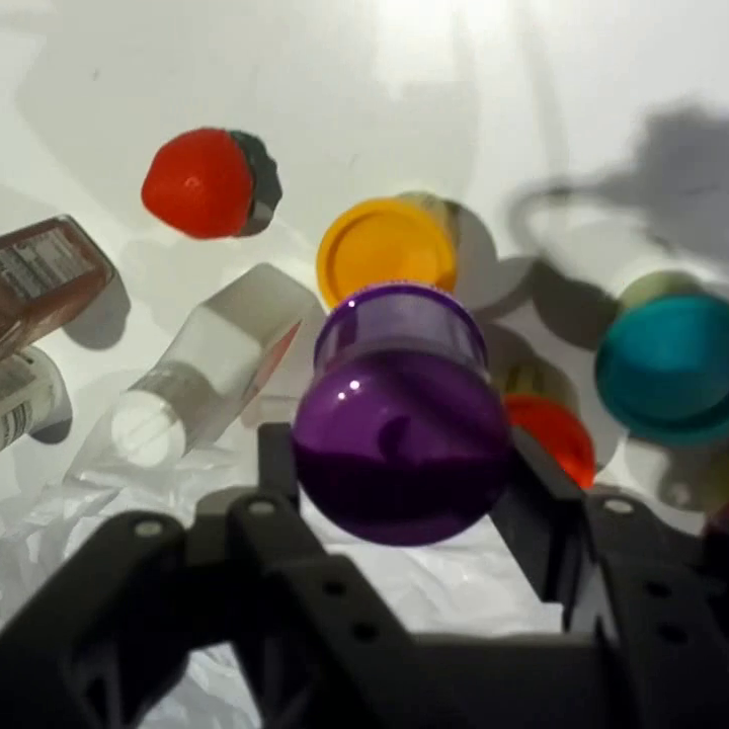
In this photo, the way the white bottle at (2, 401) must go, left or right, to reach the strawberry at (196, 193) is right.
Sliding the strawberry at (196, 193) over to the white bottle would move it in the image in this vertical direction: down.
